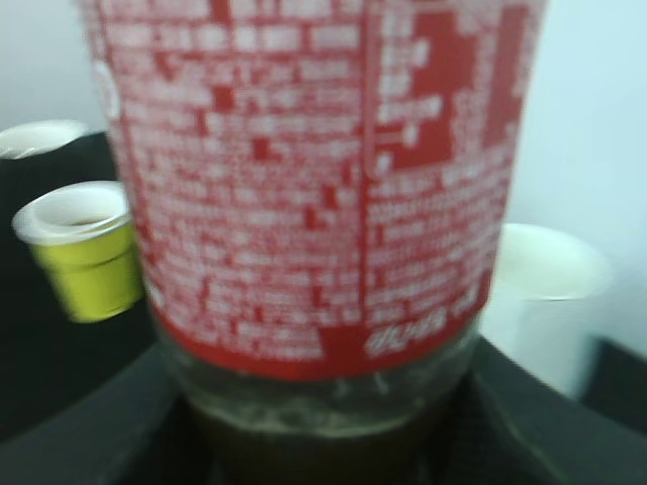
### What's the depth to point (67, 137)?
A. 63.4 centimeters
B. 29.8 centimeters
A. 63.4 centimeters

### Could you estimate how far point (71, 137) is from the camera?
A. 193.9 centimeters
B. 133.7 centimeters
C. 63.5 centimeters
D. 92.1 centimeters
C. 63.5 centimeters

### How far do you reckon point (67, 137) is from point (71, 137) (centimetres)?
0.5 centimeters

